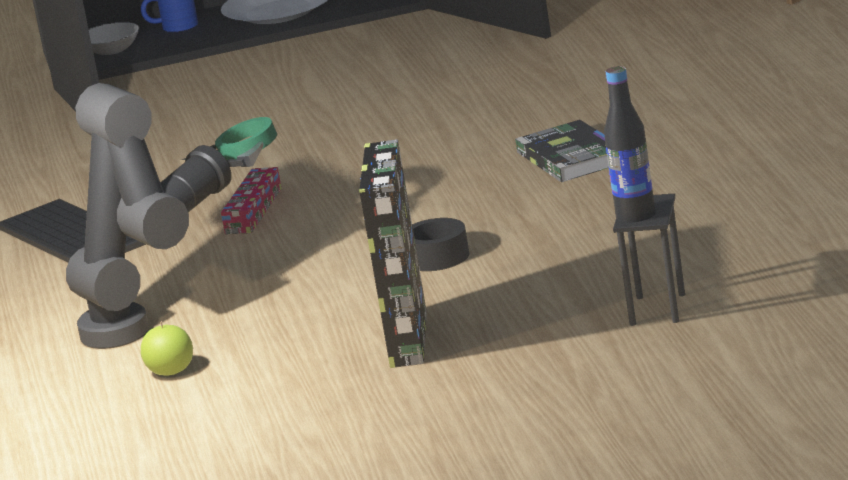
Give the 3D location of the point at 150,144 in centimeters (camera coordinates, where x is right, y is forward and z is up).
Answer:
(-50.3, 571.7, 17.6)

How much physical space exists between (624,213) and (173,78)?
1663 mm

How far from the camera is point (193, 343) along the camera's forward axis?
485.0 centimetres

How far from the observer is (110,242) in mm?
4848

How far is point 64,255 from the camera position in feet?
17.19

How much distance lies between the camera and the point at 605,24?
594.8cm

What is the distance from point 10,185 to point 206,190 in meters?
0.85

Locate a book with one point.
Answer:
(566, 150)

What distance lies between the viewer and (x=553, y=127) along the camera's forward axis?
5.41 metres

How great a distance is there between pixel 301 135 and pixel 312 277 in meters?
0.67

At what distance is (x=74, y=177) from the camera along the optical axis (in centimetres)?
561.8

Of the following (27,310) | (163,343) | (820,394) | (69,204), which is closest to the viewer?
(820,394)

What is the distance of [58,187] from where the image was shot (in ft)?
18.32

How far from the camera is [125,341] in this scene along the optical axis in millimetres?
4879

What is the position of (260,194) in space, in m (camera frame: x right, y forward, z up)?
(-0.279, 5.292, 0.078)

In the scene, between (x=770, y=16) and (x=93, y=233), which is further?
(x=770, y=16)

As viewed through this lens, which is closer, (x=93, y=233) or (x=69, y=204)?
(x=93, y=233)

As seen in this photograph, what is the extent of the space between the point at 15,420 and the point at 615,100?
102.5 cm
